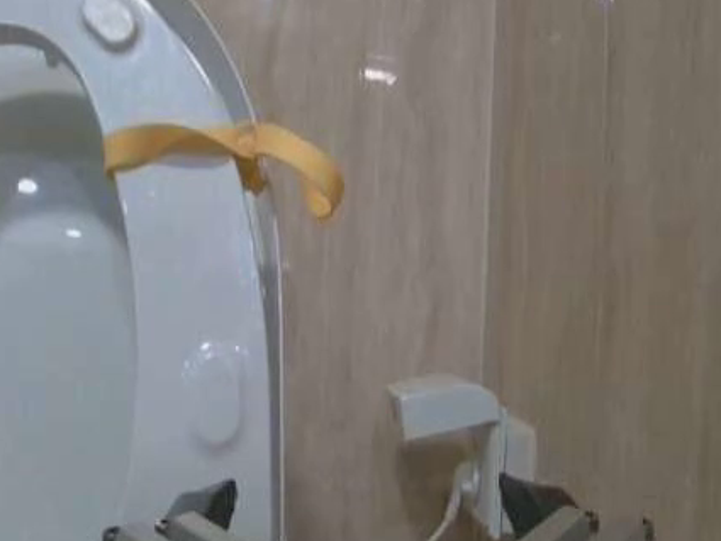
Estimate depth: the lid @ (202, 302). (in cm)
Approximately 32.4 cm.

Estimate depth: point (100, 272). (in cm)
Approximately 39.7 cm.

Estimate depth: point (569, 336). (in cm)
Approximately 57.6 cm.

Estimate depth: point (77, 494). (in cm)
Approximately 36.7 cm.

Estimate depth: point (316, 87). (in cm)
Approximately 73.7 cm.

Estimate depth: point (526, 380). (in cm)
Approximately 64.5 cm.

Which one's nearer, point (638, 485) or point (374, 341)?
Point (638, 485).

